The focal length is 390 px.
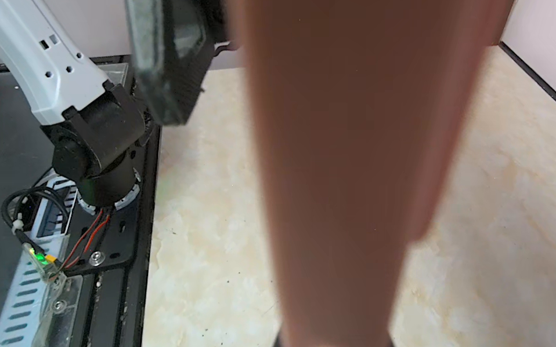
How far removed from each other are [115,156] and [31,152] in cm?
21.3

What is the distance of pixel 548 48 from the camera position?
2.283 feet

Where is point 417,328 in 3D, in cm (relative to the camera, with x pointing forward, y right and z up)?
(43.5, 15.0, -15.0)

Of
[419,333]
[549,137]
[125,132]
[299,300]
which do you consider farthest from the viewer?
[549,137]

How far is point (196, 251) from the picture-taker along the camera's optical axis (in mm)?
501

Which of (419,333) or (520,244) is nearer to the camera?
(419,333)

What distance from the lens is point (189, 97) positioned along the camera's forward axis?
0.286ft

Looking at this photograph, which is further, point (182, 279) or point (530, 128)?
point (530, 128)

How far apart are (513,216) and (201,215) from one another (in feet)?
1.357

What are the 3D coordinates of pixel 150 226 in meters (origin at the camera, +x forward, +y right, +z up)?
(0.523, -0.151, -0.054)

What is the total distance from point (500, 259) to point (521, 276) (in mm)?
27

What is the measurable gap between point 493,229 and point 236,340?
0.338 m

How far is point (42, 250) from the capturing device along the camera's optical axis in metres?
0.495

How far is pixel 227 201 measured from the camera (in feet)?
1.780

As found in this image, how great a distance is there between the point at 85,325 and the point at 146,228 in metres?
0.107

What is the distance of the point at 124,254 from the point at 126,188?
2.96 inches

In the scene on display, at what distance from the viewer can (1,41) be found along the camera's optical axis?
14.52 inches

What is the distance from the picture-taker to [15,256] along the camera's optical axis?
1.644ft

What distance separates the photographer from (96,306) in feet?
1.541

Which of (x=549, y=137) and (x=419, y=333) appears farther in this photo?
(x=549, y=137)

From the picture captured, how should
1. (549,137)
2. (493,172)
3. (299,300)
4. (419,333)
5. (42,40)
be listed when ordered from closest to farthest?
(299,300) < (42,40) < (419,333) < (493,172) < (549,137)

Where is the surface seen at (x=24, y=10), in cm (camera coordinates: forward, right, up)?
(36.6, -22.7, 14.0)

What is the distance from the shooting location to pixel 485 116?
64.0 centimetres
